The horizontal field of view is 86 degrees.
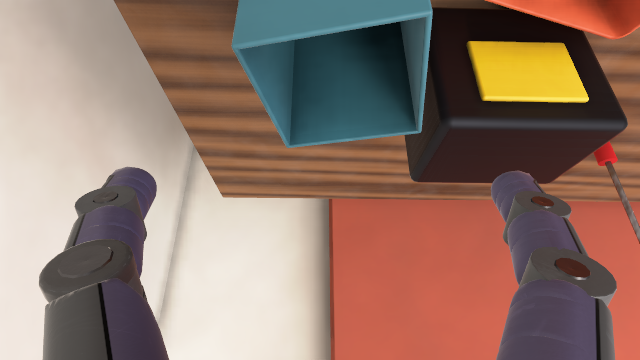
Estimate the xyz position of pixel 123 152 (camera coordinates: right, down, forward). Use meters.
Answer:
(-0.340, -0.048, 0.593)

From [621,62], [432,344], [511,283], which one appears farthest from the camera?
[511,283]

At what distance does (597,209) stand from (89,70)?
1006 millimetres

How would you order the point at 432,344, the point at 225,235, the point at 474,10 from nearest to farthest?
the point at 474,10
the point at 432,344
the point at 225,235

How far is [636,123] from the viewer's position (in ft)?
1.510

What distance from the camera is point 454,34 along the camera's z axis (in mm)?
285

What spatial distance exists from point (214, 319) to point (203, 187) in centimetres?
32.5

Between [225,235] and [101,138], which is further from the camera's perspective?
[225,235]

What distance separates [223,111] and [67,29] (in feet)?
0.788

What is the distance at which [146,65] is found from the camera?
0.671 m

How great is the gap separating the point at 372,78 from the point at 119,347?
0.222m

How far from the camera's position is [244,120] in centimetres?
45.4

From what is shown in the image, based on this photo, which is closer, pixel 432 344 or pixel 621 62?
pixel 621 62

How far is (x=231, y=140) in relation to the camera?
1.630 feet

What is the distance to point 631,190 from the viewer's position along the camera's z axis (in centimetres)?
64.8

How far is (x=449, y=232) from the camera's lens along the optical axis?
72.2cm

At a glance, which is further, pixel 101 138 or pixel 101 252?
pixel 101 138

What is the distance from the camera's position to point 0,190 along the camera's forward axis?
1.180ft

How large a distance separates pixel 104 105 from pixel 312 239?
0.506 m

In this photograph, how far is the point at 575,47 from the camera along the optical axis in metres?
0.282

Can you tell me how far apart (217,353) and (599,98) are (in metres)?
0.753

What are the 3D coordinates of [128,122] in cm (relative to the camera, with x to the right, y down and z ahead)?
(-33.9, -10.2, 60.8)

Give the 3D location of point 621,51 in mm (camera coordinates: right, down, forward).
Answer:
(308, -131, 351)
